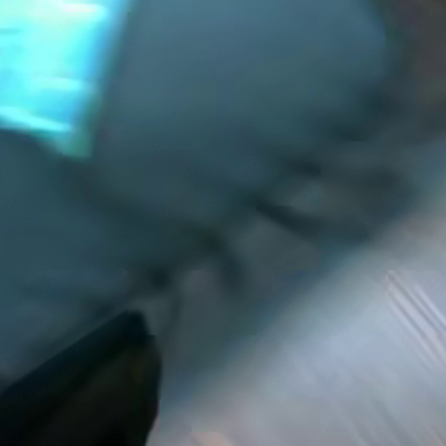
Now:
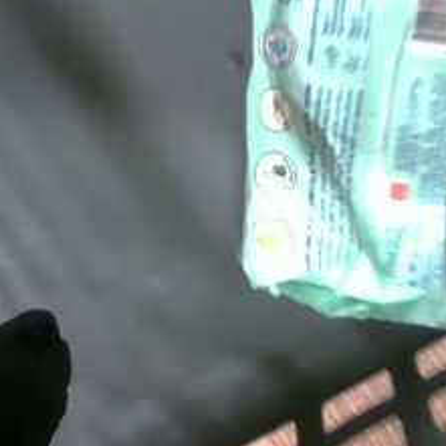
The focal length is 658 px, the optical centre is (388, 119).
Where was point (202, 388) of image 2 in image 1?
[112, 291]
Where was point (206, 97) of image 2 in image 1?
[106, 122]
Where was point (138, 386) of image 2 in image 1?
[72, 295]
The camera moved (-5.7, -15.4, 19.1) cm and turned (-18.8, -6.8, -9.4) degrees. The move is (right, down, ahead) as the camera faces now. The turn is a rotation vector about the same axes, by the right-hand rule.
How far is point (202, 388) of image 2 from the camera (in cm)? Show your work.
Same point in image 1: (112, 291)
Lens distortion: small
Without the rotation = (112, 291) rotated by (18.8, 6.8, 9.4) degrees = (199, 31)
Parallax in y = 31 - 388 = -357 px
Pixels from centre = 31 - 119 = -88 px
Depth = (focal length · move down - pixels from centre · move ahead) / parallax = (658 · (-15.4) - (-88) · 19.1) / (-357) = (-10133.2 - (-1680.8)) / (-357) = -8452.4 / (-357) = 23.7 cm
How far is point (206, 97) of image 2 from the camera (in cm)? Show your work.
Same point in image 1: (106, 122)
Lens distortion: small
Without the rotation = (106, 122) rotated by (18.8, 6.8, 9.4) degrees = (201, -138)
Parallax in y = -138 - 97 = -235 px
Pixels from centre = -138 - 119 = -257 px
Depth = (focal length · move down - pixels from centre · move ahead) / parallax = (658 · (-15.4) - (-257) · 19.1) / (-235) = (-10133.2 - (-4908.7)) / (-235) = -5224.5 / (-235) = 22.2 cm
